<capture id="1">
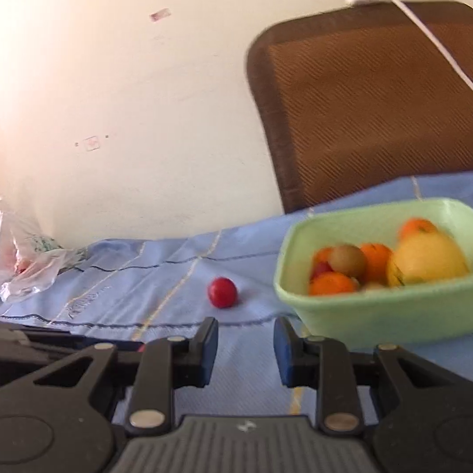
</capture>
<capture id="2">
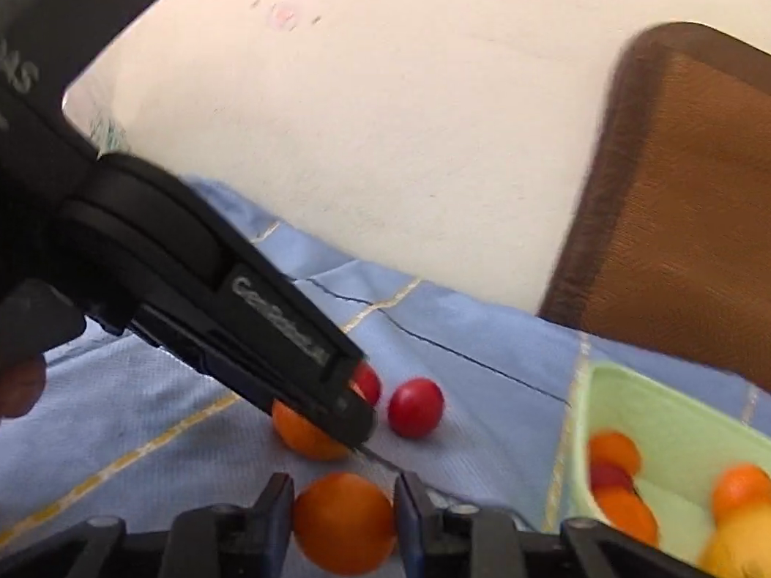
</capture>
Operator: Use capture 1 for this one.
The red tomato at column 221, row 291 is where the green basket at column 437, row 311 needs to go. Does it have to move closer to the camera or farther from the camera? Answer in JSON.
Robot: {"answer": "farther"}
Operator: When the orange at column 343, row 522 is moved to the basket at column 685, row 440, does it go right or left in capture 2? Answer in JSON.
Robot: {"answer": "right"}
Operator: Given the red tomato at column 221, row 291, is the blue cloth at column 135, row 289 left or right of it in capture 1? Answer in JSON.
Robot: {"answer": "left"}
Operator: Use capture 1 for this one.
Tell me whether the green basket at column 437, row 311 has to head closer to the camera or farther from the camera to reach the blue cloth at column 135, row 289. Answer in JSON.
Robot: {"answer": "farther"}
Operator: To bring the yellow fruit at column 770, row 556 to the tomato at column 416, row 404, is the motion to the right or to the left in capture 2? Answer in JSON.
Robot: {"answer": "left"}
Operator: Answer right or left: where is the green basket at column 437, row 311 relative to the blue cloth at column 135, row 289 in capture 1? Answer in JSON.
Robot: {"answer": "right"}
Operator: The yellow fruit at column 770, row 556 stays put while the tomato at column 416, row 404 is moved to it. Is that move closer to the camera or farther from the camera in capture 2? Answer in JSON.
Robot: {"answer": "closer"}
